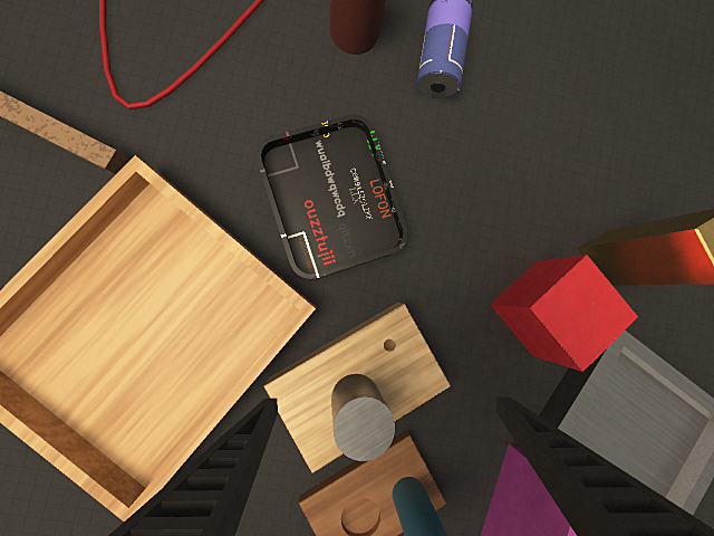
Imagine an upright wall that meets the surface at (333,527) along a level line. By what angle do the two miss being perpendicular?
0°.
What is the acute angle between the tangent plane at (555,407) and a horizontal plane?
90°.
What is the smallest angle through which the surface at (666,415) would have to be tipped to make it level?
0°.
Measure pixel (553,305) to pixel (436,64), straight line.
14.5 cm.
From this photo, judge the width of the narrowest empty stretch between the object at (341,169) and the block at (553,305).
6.6 cm.
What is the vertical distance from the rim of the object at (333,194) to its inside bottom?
1.0 cm.
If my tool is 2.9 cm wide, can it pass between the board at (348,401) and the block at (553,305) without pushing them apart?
Yep.
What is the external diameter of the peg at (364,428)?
2.6 cm.
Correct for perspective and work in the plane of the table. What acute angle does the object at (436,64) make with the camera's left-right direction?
80°.
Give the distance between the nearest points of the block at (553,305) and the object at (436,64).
11.5 cm.
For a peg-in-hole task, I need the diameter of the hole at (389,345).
0.7 cm.
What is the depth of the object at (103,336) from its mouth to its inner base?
1.6 cm.
